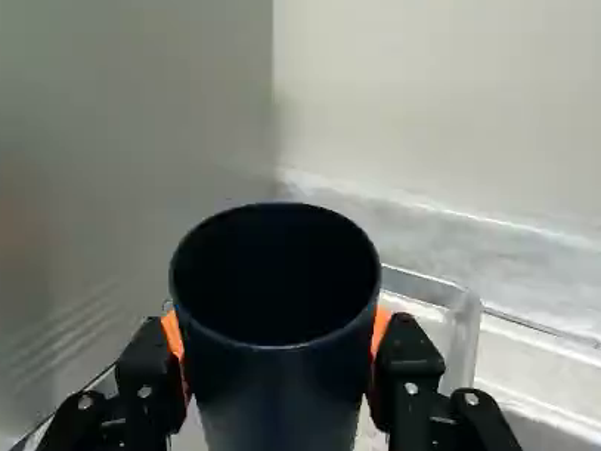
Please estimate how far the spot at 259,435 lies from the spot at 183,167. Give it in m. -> Around 0.213 m, point to point.
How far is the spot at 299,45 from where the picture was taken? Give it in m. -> I'd say 0.399 m.
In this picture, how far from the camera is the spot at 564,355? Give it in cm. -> It's roughly 33.0 cm from the lens.
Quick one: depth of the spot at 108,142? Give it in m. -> Looks like 0.209 m.
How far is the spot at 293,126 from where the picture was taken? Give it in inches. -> Its depth is about 17.3 in.
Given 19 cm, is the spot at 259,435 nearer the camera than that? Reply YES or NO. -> YES
